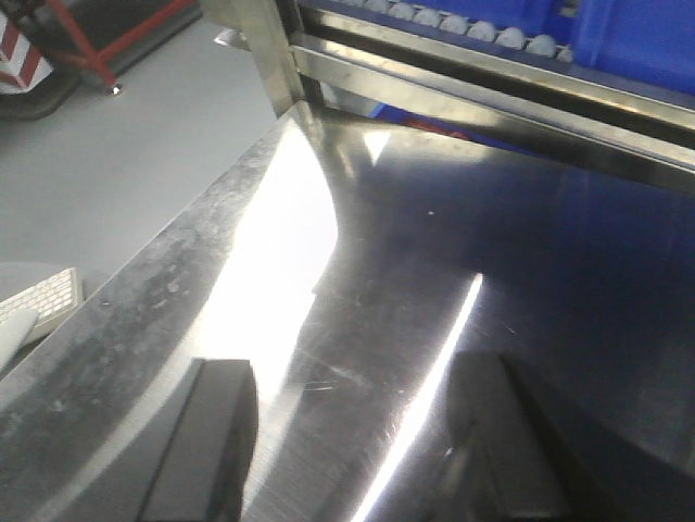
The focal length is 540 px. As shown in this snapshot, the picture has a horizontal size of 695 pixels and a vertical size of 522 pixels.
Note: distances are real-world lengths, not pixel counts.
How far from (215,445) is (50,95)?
296.2 centimetres

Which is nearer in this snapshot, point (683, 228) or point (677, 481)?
point (677, 481)

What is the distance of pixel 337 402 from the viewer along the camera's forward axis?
0.409 metres

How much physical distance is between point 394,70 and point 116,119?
6.737 feet

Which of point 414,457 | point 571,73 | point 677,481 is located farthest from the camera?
point 571,73

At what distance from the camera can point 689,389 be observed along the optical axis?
37.2 centimetres

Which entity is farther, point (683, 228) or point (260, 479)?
point (683, 228)

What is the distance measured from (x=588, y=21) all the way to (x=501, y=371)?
50.3 cm

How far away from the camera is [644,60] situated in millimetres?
498

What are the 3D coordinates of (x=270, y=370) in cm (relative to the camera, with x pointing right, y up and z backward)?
(-6.2, -10.4, -43.7)

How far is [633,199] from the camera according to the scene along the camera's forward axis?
1.624 ft

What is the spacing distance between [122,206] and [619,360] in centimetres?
182.7

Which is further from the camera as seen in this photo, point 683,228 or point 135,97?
point 135,97

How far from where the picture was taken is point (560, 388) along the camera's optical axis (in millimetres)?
389

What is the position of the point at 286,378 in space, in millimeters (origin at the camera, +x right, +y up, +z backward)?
(-49, -109, -430)

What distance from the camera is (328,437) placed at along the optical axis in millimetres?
392

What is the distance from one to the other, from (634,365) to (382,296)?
0.197 metres

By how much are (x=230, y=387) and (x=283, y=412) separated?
0.332 meters

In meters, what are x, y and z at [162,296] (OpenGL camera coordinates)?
(-0.174, -0.050, -0.506)

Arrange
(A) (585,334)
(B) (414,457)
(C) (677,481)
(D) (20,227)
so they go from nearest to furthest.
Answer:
(C) (677,481) → (B) (414,457) → (A) (585,334) → (D) (20,227)

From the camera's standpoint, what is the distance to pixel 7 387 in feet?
1.519

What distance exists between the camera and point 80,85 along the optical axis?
2.704 m

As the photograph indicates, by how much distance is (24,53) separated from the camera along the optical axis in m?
2.426
